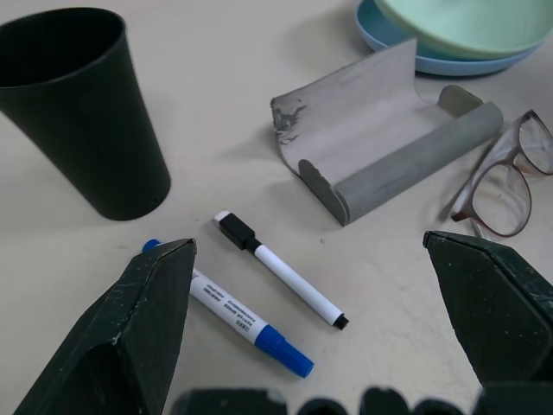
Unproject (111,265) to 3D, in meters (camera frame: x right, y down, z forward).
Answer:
(-0.105, 0.035, 0.216)

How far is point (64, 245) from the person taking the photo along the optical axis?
22.5cm

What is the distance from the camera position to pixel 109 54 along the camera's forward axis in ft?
0.51

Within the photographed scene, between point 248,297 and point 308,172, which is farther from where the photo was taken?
point 308,172

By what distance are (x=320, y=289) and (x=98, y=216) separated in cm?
16.1

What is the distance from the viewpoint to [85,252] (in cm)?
22.2

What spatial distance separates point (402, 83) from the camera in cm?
29.4

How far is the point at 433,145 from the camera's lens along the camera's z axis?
233 millimetres

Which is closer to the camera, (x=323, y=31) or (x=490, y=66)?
(x=490, y=66)

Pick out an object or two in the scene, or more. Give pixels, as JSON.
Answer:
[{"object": "light blue plate", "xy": [387, 39]}]

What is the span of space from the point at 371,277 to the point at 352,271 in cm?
1.2

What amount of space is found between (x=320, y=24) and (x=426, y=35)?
145 millimetres

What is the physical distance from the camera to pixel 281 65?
34.7 centimetres

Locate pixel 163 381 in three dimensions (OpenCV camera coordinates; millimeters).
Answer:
(-25, 38, 74)

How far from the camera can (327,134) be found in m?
0.27

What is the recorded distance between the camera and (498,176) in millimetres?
238

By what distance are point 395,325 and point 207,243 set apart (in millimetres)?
123

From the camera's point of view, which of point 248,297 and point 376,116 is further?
point 376,116
